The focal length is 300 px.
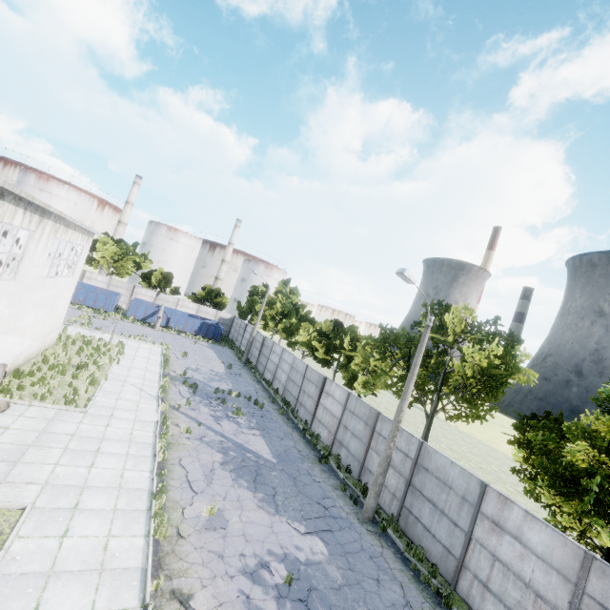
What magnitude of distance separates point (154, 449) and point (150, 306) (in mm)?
29326

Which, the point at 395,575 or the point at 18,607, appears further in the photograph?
the point at 395,575

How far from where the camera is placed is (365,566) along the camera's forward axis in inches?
398

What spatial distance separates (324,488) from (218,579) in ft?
23.1

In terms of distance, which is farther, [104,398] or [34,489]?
[104,398]

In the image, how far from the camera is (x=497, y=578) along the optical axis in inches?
373

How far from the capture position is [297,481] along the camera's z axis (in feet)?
45.5

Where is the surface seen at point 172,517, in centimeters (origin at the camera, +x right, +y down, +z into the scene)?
(-409, 657, 945)

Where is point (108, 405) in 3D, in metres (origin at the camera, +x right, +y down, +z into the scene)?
(-9.65, 4.93, 14.96)

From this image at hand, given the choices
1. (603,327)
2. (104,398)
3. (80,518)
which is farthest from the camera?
(603,327)

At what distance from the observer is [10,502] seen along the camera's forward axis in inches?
314

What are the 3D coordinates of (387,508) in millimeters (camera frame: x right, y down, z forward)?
(3696, 9122, 13672)

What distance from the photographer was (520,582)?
8961 mm

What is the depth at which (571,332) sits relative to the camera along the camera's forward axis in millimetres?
72688

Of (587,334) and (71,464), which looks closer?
(71,464)

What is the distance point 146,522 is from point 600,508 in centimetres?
1301

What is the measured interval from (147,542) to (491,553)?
10505 millimetres

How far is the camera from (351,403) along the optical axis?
18031 mm

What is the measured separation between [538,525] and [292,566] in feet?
24.3

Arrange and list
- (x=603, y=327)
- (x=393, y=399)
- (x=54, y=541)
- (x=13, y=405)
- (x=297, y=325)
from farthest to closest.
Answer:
1. (x=603, y=327)
2. (x=393, y=399)
3. (x=297, y=325)
4. (x=13, y=405)
5. (x=54, y=541)

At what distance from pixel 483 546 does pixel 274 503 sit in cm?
726

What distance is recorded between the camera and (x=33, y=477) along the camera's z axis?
30.1 ft

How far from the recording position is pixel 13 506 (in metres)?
7.98
